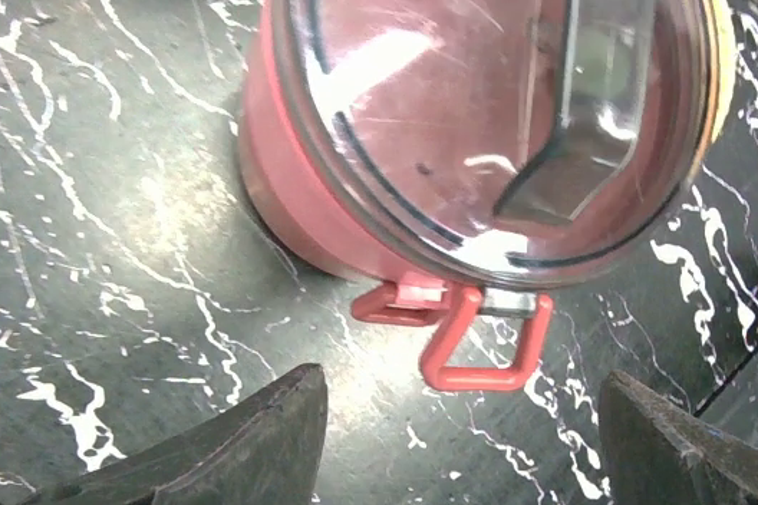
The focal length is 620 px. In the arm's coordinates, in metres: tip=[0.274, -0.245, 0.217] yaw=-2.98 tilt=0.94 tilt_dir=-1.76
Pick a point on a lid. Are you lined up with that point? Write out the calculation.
Lid: at (500, 82)
Where the gripper would land if lowered straight down: (304, 331)
Error right in the image ~ 0.020 m
Error up in the image ~ 0.080 m
Image right, in the arm's axes = (cos(yaw), sin(yaw)) = (cos(-2.98), sin(-2.98)) = (-0.987, -0.161)
Image up, in the arm's axes = (-sin(yaw), cos(yaw)) = (0.161, -0.987)
Move = error right * image right + error up * image up = 0.020 * (-0.987, -0.161) + 0.080 * (0.161, -0.987) = (-0.007, -0.082) m
Goal = tip + move = (0.274, -0.245) + (-0.007, -0.082) = (0.267, -0.327) m
Distance to move = sqrt((-0.007)**2 + (-0.082)**2) = 0.082 m
Lined up (within 0.02 m)? 0.082 >= 0.02, so no
